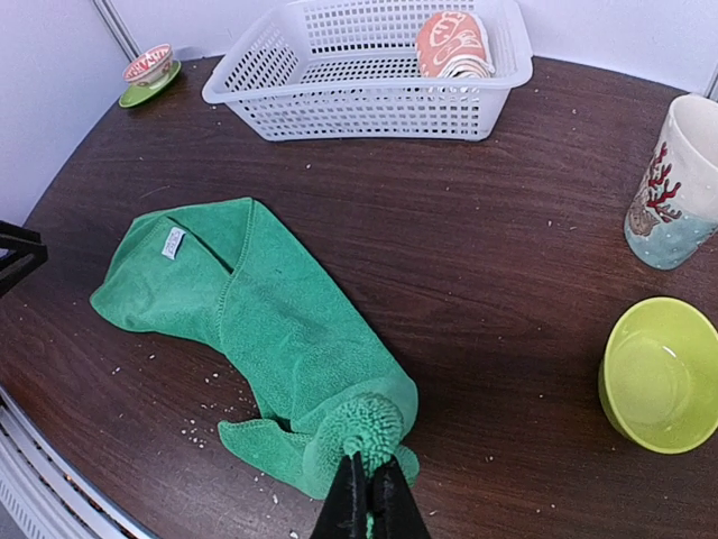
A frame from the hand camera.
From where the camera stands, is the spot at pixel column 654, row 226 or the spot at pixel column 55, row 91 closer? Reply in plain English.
It's the spot at pixel column 654, row 226.
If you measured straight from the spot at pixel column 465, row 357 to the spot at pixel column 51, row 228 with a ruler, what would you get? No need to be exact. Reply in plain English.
66 cm
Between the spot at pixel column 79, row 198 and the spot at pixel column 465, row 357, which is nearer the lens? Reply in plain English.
Pretty sure it's the spot at pixel column 465, row 357.
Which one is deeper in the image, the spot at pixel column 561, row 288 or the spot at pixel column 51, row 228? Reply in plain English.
I think the spot at pixel column 51, row 228.
